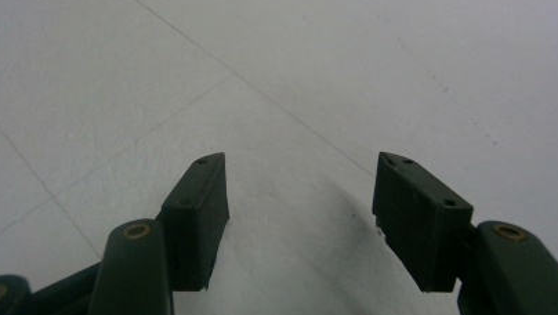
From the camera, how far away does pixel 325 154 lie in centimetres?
13.0

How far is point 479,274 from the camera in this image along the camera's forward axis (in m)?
0.06

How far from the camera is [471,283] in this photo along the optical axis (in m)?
0.06

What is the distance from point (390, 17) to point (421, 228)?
15.7 cm

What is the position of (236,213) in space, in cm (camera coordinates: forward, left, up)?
(11.3, 1.6, -2.1)

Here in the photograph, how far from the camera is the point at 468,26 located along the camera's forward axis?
0.19 metres

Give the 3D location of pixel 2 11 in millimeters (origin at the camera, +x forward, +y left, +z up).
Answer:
(159, 149, 78)

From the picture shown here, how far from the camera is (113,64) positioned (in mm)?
146

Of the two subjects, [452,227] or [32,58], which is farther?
[32,58]

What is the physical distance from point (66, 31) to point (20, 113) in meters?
0.06

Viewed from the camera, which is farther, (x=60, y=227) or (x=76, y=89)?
(x=76, y=89)

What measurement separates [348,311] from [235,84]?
108 millimetres

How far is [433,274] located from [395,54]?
133 millimetres

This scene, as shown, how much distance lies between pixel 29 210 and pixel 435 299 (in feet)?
0.48

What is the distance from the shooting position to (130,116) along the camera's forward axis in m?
0.13

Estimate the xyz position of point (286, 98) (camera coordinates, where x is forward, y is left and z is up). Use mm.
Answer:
(144, -4, 28)

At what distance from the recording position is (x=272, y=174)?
12.3 cm

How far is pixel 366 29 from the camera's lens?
177mm

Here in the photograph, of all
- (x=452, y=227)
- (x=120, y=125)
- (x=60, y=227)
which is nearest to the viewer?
(x=452, y=227)

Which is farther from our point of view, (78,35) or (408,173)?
(78,35)

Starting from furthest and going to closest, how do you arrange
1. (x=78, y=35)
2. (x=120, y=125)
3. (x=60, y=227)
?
(x=78, y=35) > (x=120, y=125) > (x=60, y=227)

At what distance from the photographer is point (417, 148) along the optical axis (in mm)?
136
